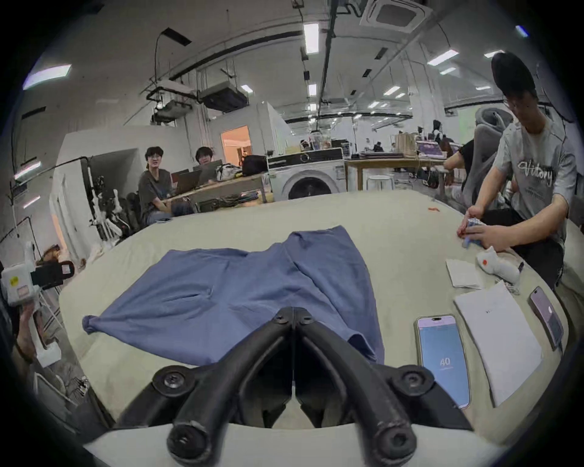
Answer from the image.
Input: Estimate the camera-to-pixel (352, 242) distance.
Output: ~0.407 m
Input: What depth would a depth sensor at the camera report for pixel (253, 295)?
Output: ~0.287 m
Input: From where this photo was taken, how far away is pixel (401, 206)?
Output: ~0.644 m
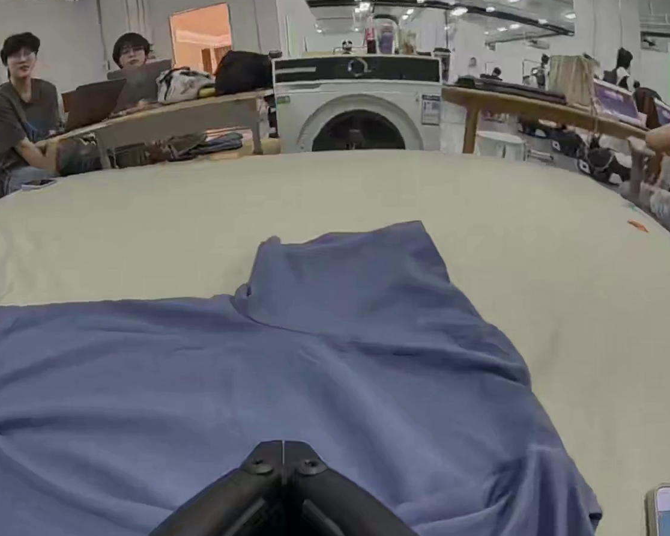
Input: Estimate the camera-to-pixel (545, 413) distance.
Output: ~0.190 m
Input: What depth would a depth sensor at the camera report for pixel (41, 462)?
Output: ~0.131 m
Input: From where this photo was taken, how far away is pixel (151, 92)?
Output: ~1.262 m
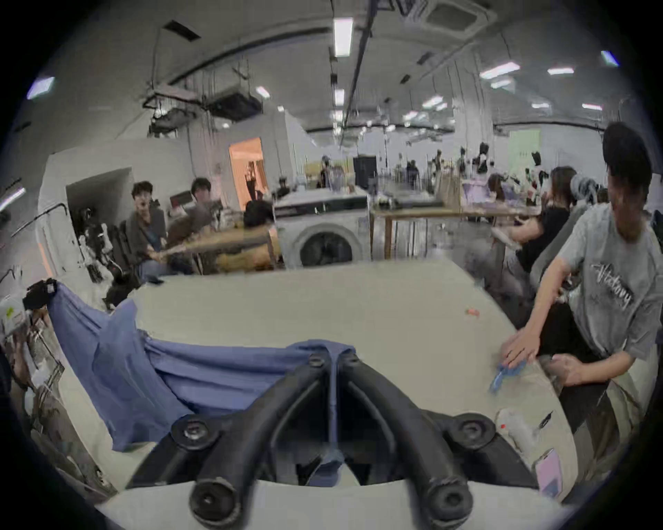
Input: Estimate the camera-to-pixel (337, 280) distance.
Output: ~0.855 m
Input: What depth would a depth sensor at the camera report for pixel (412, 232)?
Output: ~2.031 m
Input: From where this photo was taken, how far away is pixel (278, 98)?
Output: ~5.342 m
